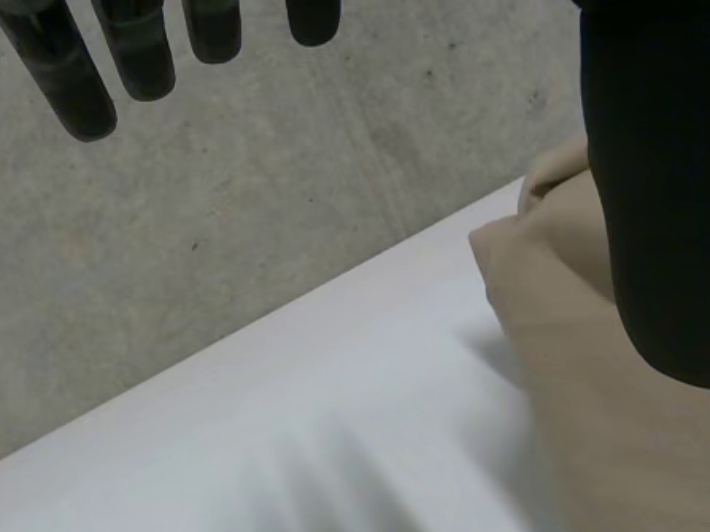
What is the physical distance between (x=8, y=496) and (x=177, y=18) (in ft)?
1.506

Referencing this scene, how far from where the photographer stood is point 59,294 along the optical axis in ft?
1.964

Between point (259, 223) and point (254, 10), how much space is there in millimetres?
211

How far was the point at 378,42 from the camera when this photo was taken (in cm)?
65.9

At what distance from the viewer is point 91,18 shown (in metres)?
0.567

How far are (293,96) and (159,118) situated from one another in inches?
5.33

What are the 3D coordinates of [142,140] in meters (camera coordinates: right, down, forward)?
(-0.207, -0.122, 0.600)

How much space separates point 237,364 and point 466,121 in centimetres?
36.8

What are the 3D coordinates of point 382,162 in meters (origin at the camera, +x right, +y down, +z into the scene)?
(0.029, -0.112, 0.682)

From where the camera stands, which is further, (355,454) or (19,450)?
(19,450)

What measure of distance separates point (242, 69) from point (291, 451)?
0.387 metres

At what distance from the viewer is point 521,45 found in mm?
712

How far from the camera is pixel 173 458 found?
466 millimetres

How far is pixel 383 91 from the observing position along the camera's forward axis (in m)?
0.670

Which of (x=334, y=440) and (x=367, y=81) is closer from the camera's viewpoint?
(x=334, y=440)

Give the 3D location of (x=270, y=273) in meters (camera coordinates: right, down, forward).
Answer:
(-0.090, 0.009, 0.663)

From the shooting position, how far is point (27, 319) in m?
0.593

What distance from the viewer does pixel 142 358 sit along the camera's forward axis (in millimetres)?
633

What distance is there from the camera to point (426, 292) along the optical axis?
548mm

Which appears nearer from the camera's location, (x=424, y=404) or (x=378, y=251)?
(x=424, y=404)

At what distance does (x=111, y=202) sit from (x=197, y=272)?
0.355ft
